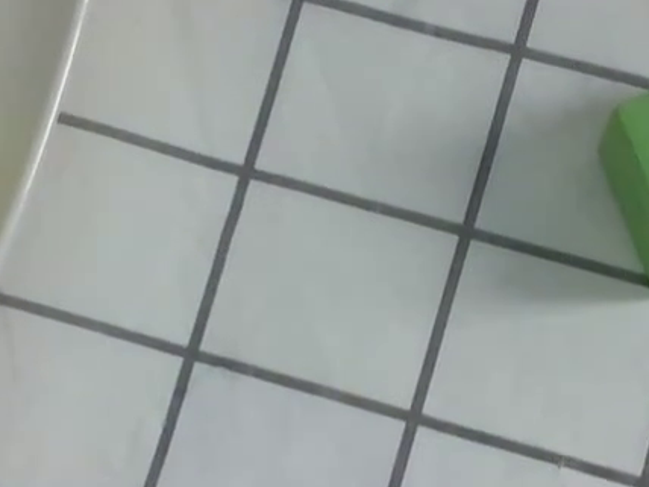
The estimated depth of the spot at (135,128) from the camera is 11.6 inches.
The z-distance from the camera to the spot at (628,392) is 10.9 inches.
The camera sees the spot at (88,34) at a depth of 11.8 inches.
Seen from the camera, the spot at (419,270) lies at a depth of 11.2 inches.
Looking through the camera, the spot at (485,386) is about 11.0 inches away.
